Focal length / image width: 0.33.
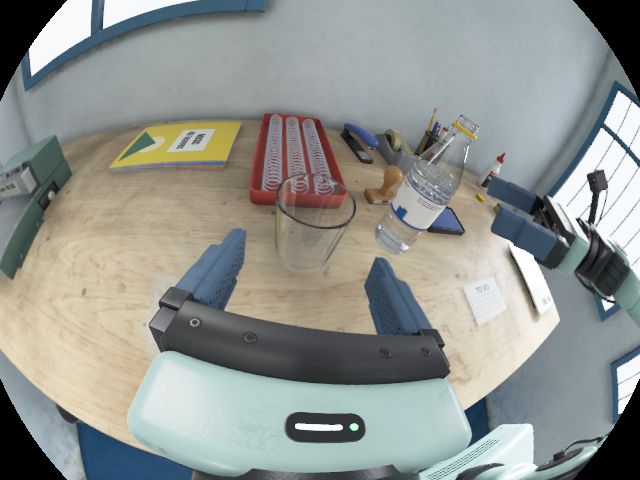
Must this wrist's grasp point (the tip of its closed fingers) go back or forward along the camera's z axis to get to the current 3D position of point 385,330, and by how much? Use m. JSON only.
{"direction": "back", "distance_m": 0.042}

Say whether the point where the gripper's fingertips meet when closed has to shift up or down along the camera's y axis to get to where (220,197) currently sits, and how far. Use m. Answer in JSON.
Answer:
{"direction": "up", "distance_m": 0.080}

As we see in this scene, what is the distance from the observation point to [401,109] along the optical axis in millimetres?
500

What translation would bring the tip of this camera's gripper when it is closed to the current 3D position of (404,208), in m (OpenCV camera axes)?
(0.113, -0.054, 0.092)

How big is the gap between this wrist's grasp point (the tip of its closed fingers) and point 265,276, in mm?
105

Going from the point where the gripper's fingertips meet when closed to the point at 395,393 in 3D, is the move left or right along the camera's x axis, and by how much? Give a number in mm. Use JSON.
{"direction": "right", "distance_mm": 29}

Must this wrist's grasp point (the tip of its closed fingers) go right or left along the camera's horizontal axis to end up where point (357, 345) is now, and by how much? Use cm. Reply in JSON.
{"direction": "right", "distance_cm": 2.0}

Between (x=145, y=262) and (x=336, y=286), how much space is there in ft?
0.814

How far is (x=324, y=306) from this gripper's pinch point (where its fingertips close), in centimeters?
10.0

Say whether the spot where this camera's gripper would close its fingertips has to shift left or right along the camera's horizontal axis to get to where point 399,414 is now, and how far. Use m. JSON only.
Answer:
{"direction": "right", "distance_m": 0.029}

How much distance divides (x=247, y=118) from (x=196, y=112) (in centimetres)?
15.3

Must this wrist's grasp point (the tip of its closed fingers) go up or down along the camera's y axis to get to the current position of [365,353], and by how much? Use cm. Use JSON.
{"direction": "down", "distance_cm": 2.1}

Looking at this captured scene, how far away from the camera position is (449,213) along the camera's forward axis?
0.399 m

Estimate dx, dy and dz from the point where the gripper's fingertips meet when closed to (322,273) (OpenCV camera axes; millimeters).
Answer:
(11, 27, 105)

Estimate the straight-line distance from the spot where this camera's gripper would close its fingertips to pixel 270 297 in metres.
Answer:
0.098

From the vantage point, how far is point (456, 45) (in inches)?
12.22

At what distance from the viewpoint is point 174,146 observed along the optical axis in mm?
334

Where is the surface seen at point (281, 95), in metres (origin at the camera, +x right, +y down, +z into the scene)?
(-0.100, -0.374, 0.449)

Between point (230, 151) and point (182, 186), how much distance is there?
0.127m

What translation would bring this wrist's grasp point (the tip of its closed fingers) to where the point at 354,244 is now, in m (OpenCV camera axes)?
(0.058, -0.008, 0.146)
